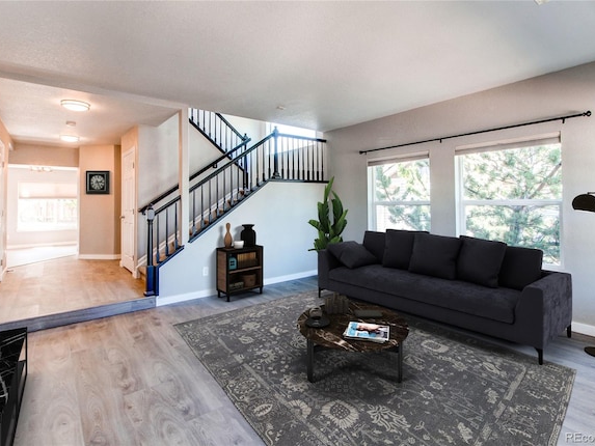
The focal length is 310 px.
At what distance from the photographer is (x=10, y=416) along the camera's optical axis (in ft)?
5.81

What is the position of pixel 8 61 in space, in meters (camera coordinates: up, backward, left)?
(1.54, -3.01, 2.75)

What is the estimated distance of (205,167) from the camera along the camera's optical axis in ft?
20.0

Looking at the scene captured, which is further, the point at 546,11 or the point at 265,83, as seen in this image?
the point at 265,83

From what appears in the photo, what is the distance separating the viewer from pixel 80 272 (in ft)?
18.7

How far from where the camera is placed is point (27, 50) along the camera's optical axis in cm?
280

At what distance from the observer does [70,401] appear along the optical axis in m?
2.18

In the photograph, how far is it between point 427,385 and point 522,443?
0.65 metres

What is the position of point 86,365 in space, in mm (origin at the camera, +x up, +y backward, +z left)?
(-1212, -2681, 1789)

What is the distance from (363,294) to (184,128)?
3.39 metres

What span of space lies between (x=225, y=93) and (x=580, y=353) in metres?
4.62

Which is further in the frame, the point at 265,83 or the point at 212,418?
the point at 265,83

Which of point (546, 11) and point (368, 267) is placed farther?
point (368, 267)

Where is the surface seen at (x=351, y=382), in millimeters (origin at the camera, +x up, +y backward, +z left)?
(-1201, -2364, -407)

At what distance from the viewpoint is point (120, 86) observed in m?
3.68

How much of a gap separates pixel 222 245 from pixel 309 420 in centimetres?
336

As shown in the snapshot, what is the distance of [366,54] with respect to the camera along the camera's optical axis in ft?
9.57

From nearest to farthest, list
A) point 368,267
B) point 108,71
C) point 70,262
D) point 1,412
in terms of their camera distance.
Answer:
1. point 1,412
2. point 108,71
3. point 368,267
4. point 70,262

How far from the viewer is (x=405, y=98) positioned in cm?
417

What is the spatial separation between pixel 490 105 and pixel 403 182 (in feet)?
5.23

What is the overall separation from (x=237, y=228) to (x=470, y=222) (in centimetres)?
346

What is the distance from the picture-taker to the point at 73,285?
475 centimetres

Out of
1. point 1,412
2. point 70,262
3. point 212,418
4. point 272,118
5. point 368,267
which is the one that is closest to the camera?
point 1,412
